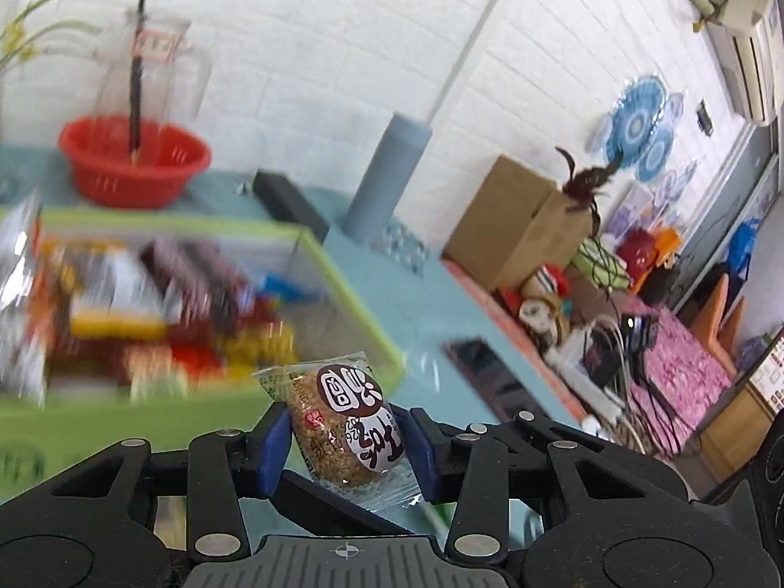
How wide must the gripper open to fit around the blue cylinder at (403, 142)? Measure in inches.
Approx. 2.3 inches.
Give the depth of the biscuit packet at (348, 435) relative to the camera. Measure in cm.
Approx. 13.5 centimetres.
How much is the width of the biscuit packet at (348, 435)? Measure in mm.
Approx. 33 millimetres.
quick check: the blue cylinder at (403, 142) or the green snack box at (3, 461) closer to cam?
The green snack box.
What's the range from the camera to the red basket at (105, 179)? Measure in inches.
Approx. 15.3 inches.
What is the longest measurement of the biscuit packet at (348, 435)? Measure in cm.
Approx. 5.6 centimetres.
